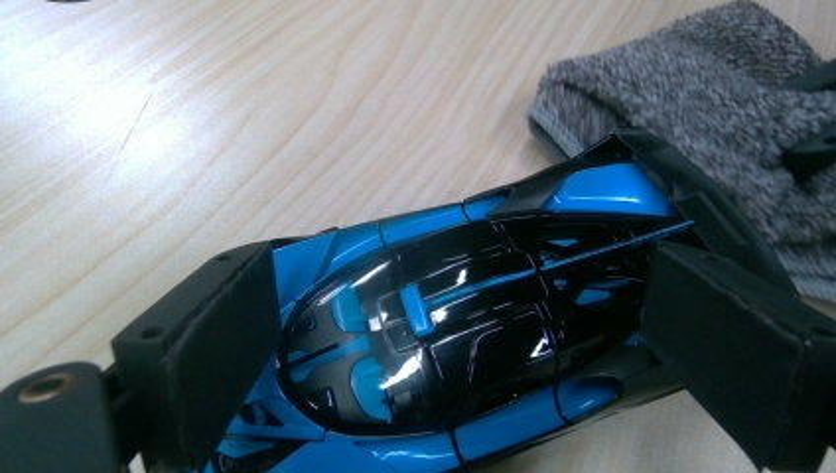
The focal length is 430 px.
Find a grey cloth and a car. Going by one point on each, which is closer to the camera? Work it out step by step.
Grey cloth: pixel (687, 83), depth ≈ 14.4 cm
Car: pixel (460, 347), depth ≈ 8.9 cm
Comparison: 8.9 < 14.4
Answer: car
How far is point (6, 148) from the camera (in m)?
0.156
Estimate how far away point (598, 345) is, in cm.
9.4
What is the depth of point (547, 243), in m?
0.103
